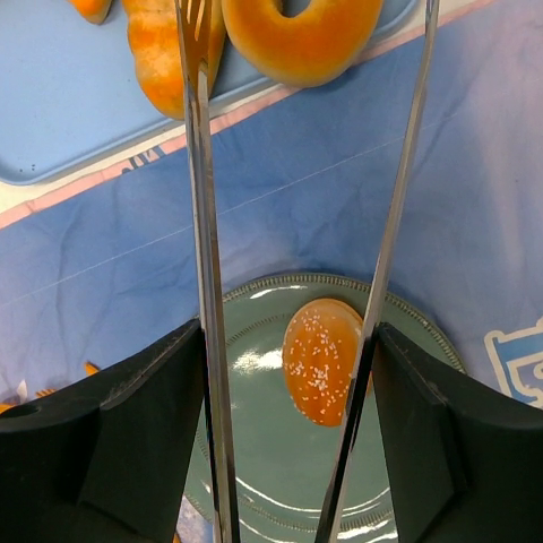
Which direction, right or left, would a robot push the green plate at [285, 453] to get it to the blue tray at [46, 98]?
Left.
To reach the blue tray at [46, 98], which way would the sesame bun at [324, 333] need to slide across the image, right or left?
Left.
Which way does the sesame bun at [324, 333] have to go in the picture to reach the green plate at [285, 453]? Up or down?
Down.
